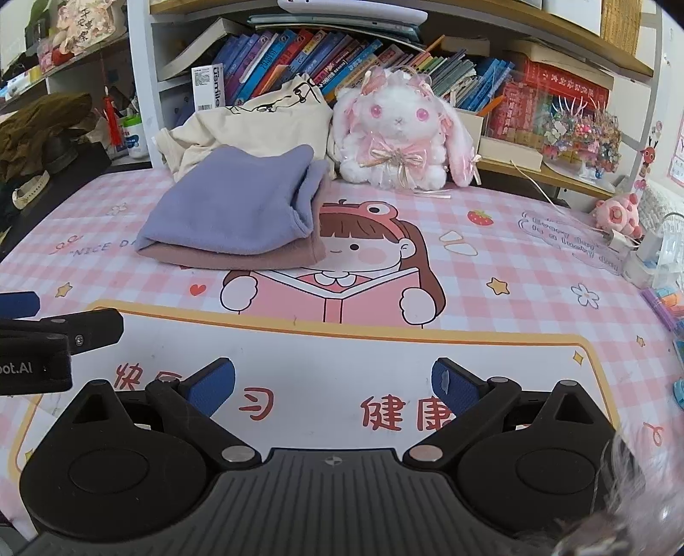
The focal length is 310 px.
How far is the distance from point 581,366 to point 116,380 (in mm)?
397

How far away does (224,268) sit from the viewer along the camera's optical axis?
0.299 metres

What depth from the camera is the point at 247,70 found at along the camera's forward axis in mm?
466

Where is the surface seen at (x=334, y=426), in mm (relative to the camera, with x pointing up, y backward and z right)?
(-91, -192, 3)

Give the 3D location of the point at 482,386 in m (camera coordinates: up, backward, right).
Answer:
(-0.032, -0.090, 0.049)

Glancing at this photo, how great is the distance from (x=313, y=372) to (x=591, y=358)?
257 mm

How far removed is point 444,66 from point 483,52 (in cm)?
11.6

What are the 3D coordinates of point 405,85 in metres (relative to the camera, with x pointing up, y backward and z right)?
(0.254, -0.343, 0.096)

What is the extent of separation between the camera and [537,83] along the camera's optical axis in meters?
0.386

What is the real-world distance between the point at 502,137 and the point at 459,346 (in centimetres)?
43.5

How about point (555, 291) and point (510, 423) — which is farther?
point (555, 291)

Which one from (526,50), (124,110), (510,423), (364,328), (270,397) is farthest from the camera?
(124,110)

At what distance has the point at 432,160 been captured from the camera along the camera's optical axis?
40.3cm

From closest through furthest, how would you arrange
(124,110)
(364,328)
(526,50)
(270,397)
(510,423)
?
(510,423) < (270,397) < (364,328) < (526,50) < (124,110)

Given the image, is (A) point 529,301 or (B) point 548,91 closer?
(A) point 529,301

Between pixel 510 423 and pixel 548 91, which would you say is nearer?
pixel 510 423

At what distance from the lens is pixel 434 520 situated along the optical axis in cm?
3.8

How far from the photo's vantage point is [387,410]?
20.0cm

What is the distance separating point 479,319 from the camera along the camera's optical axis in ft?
0.851

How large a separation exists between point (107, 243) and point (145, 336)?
0.645 feet

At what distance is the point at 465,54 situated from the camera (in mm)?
427

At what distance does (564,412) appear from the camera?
2.70 inches

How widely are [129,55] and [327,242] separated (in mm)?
883
